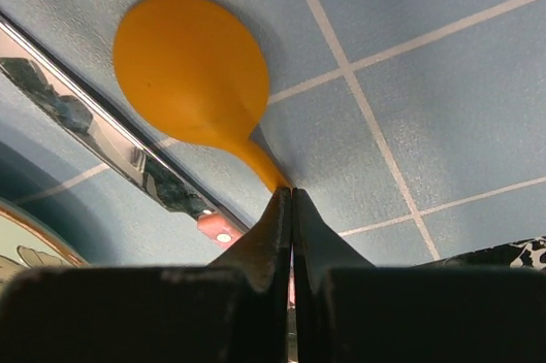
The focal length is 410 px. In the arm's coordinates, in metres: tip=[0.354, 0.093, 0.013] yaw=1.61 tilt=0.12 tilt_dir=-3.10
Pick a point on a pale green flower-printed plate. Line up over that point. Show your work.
Pale green flower-printed plate: at (4, 241)
Going straight down, the gripper lands at: (291, 185)
Error right in the image ≈ -0.118 m
Error up in the image ≈ -0.023 m
Image right, in the arm's axes = (cos(yaw), sin(yaw)) = (cos(1.61), sin(1.61)) = (-0.039, 0.999)
Image up, in the arm's axes = (-sin(yaw), cos(yaw)) = (-0.999, -0.039)
Move = error right · image right + error up · image up = -0.118 · (-0.039, 0.999) + (-0.023) · (-0.999, -0.039) = (0.028, -0.117) m
Goal = tip + move = (0.354, 0.093) + (0.028, -0.117) = (0.382, -0.024) m
Distance to move = √(0.028² + (-0.117)²) = 0.120 m
Lined up before the move (within 0.02 m)? 0.120 ≥ 0.02, so no
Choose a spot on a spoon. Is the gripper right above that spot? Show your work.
Spoon: at (190, 64)
Going straight down, the gripper lands at: (291, 185)
Error right in the image ≈ -0.026 m
Error up in the image ≈ 0.060 m
Image right, in the arm's axes = (cos(yaw), sin(yaw)) = (cos(1.61), sin(1.61)) = (-0.039, 0.999)
Image up, in the arm's axes = (-sin(yaw), cos(yaw)) = (-0.999, -0.039)
Move = error right · image right + error up · image up = -0.026 · (-0.039, 0.999) + 0.060 · (-0.999, -0.039) = (-0.059, -0.028) m
Goal = tip + move = (0.354, 0.093) + (-0.059, -0.028) = (0.295, 0.065) m
Distance to move = √((-0.059)² + (-0.028)²) = 0.065 m
Lined up (within 0.02 m)? 0.065 ≥ 0.02, so no
